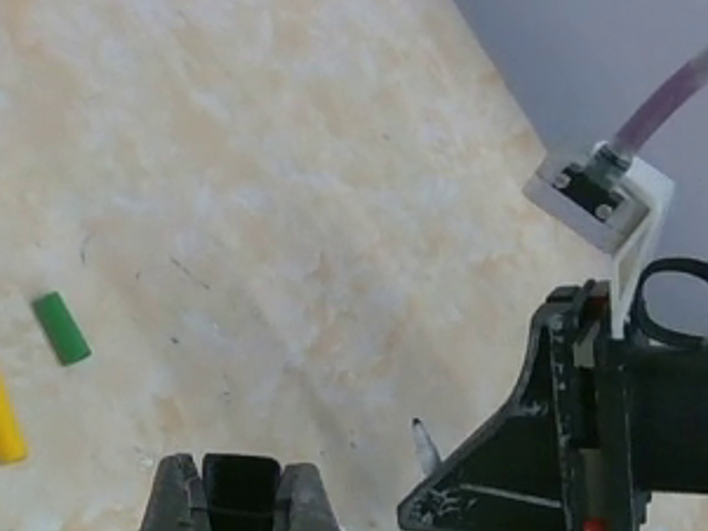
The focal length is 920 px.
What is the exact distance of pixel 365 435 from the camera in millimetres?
475

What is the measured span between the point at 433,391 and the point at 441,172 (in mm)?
165

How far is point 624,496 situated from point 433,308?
9.10 inches

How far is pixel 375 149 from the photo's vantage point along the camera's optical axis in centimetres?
58.9

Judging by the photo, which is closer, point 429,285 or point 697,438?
point 697,438

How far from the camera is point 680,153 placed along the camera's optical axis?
73.7cm

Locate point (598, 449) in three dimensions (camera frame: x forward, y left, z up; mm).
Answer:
(345, -90, -69)

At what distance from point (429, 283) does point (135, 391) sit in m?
0.225

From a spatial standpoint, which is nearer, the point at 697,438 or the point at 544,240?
the point at 697,438

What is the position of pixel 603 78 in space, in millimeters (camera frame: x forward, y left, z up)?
(750, -189, 141)

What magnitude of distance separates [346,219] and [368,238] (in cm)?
1.7

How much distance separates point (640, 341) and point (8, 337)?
9.84 inches

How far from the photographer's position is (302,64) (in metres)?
0.577

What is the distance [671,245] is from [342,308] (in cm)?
36.2

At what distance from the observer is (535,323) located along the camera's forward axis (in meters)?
0.353

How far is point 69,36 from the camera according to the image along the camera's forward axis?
1.516 ft

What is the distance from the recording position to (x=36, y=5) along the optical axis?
456 millimetres

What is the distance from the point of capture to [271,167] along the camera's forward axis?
1.697 feet

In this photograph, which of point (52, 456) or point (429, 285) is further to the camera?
point (429, 285)

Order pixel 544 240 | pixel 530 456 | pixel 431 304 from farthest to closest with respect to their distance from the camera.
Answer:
pixel 544 240
pixel 431 304
pixel 530 456

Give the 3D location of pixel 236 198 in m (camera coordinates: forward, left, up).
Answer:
(0.488, 0.063, 0.035)

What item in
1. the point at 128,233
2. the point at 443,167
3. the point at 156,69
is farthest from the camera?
the point at 443,167

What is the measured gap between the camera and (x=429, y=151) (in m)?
0.625
